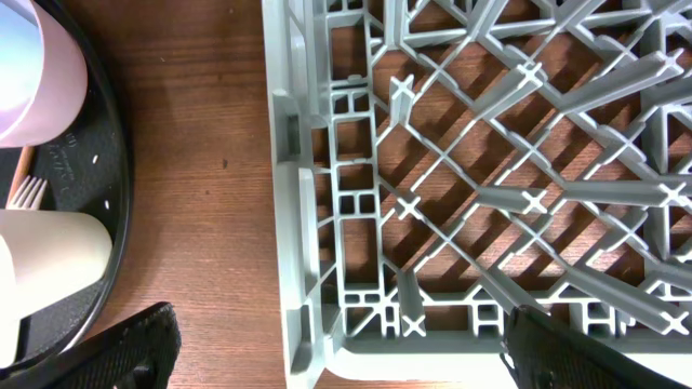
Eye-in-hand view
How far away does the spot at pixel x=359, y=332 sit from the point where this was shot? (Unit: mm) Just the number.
241

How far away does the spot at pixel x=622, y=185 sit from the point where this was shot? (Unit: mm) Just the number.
164

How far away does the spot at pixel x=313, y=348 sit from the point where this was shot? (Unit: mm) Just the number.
174

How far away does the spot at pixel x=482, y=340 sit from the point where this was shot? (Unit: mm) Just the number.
227

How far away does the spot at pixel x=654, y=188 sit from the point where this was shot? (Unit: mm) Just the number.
143

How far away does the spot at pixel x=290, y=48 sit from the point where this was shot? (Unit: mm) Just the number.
161

